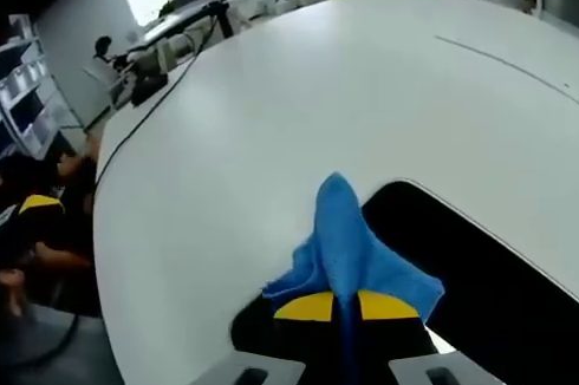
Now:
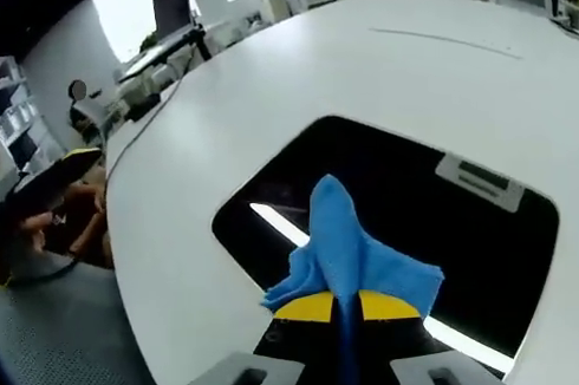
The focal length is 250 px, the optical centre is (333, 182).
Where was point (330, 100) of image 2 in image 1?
[397, 146]
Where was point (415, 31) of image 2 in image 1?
[483, 49]
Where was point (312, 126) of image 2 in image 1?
[378, 196]
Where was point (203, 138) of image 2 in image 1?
[213, 165]
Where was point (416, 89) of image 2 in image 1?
[505, 150]
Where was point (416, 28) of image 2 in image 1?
[483, 45]
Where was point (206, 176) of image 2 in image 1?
[216, 239]
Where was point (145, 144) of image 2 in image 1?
[142, 146]
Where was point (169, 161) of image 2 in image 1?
[167, 188]
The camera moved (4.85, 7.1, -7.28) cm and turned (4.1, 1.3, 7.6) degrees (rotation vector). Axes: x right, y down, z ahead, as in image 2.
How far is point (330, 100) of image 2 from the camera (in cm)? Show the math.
Match in image 1: (397, 146)
Lens distortion: small
Without the rotation = (397, 146) rotated by (-4.1, -1.3, -7.6) degrees = (386, 157)
Disparity in y = 157 - 100 = 57 px
Pixels from centre = 157 - 182 = -25 px
Depth = (focal length · move down - pixels from centre · move ahead) / disparity = (250 · 7.1 - (-25) · (-7.28)) / 57 = (1775 - 182) / 57 = 1593 / 57 = 27.9 cm
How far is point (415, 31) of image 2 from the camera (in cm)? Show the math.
Match in image 1: (483, 49)
Lens distortion: too large to triangulate
Estimated depth ≈ 40.5 cm
